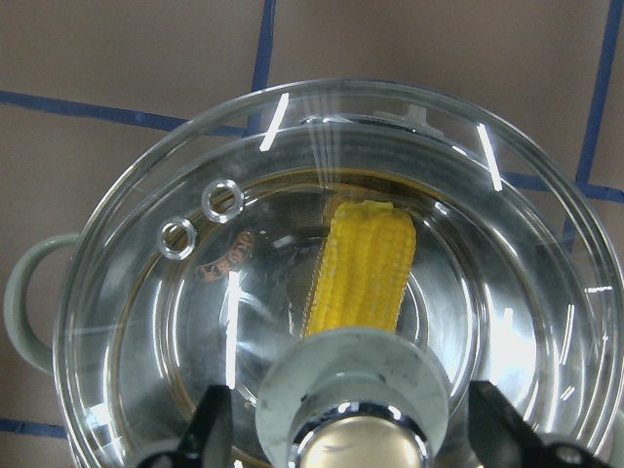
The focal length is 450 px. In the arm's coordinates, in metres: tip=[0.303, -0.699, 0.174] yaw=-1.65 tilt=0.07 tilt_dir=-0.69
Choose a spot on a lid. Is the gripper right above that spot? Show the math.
Lid: at (189, 285)
Spot straight below the gripper: (347, 398)
Error right in the picture: about -0.078 m
Error up in the picture: about 0.028 m
Picture right, in the arm's axes = (cos(yaw), sin(yaw)) = (cos(-1.65), sin(-1.65)) = (-0.079, -0.997)
Picture up, in the arm's axes = (-sin(yaw), cos(yaw)) = (0.997, -0.079)
Move = error right * picture right + error up * picture up = -0.078 * (-0.079, -0.997) + 0.028 * (0.997, -0.079) = (0.034, 0.076) m
Goal = tip + move = (0.303, -0.699) + (0.034, 0.076) = (0.337, -0.623) m
Distance to move = sqrt(0.034^2 + 0.076^2) = 0.083 m
Lined up (within 0.02 m)? 0.083 >= 0.02, so no
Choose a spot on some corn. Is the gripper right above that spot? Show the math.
Corn: at (369, 249)
Spot straight below the gripper: (347, 398)
Error right in the picture: about 0.019 m
Error up in the picture: about 0.047 m
Picture right, in the arm's axes = (cos(yaw), sin(yaw)) = (cos(-1.65), sin(-1.65)) = (-0.079, -0.997)
Picture up, in the arm's axes = (-sin(yaw), cos(yaw)) = (0.997, -0.079)
Move = error right * picture right + error up * picture up = 0.019 * (-0.079, -0.997) + 0.047 * (0.997, -0.079) = (0.045, -0.023) m
Goal = tip + move = (0.303, -0.699) + (0.045, -0.023) = (0.348, -0.722) m
Distance to move = sqrt(0.045^2 + (-0.023)^2) = 0.051 m
Lined up (within 0.02 m)? 0.051 >= 0.02, so no
